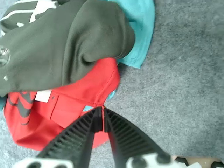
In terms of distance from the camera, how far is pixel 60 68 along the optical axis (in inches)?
6.84

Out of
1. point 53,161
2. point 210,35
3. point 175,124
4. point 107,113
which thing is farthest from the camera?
point 175,124

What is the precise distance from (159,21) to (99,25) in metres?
0.109

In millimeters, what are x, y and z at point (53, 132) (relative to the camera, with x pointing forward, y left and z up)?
(265, 97, -80)

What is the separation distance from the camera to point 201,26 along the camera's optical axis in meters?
0.222

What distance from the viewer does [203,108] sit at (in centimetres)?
23.8

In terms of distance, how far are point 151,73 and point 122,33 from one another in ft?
0.304

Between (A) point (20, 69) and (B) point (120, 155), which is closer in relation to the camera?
(B) point (120, 155)

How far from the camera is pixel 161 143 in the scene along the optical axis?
0.840 feet

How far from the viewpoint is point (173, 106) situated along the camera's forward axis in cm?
24.5

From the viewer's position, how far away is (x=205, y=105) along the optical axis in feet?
0.778

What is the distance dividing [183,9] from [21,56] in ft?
0.714

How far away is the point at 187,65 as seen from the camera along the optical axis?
0.765 feet

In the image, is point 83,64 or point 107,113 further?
point 83,64

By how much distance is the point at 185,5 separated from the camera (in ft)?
0.726

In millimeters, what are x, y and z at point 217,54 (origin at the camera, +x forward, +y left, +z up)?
(224, -149, 42)

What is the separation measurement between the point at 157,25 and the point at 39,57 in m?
0.167
